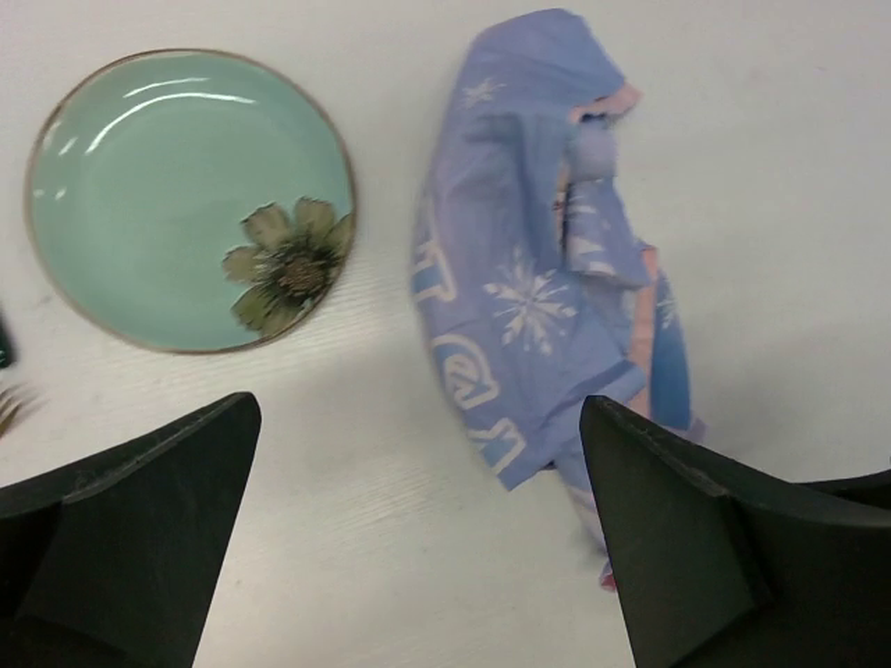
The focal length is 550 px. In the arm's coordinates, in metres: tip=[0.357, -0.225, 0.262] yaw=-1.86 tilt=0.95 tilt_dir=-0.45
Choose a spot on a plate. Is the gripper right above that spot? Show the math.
Plate: pixel (188, 195)
Going straight down, the gripper lands at: (358, 383)
Error right in the image ≈ -0.116 m
Error up in the image ≈ 0.125 m
Image right, in the arm's axes = (cos(yaw), sin(yaw)) = (cos(-1.86), sin(-1.86)) = (-0.285, -0.958)
Image up, in the arm's axes = (-sin(yaw), cos(yaw)) = (0.958, -0.285)
Move = error right × image right + error up × image up = -0.116 × (-0.285, -0.958) + 0.125 × (0.958, -0.285) = (0.153, 0.076) m
Goal = tip + move = (0.357, -0.225) + (0.153, 0.076) = (0.510, -0.149) m
Length of the move = √(0.153² + 0.076²) = 0.171 m
Lined up (within 0.02 m)? 0.171 ≥ 0.02, so no
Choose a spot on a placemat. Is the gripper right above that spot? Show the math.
Placemat: pixel (557, 279)
Going straight down, the gripper lands at: (358, 383)
Error right in the image ≈ 0.145 m
Error up in the image ≈ 0.078 m
Image right, in the arm's axes = (cos(yaw), sin(yaw)) = (cos(-1.86), sin(-1.86)) = (-0.285, -0.958)
Image up, in the arm's axes = (-sin(yaw), cos(yaw)) = (0.958, -0.285)
Move = error right × image right + error up × image up = 0.145 × (-0.285, -0.958) + 0.078 × (0.958, -0.285) = (0.033, -0.161) m
Goal = tip + move = (0.357, -0.225) + (0.033, -0.161) = (0.390, -0.386) m
Length of the move = √(0.033² + (-0.161)²) = 0.164 m
Lined up (within 0.02 m)? 0.164 ≥ 0.02, so no
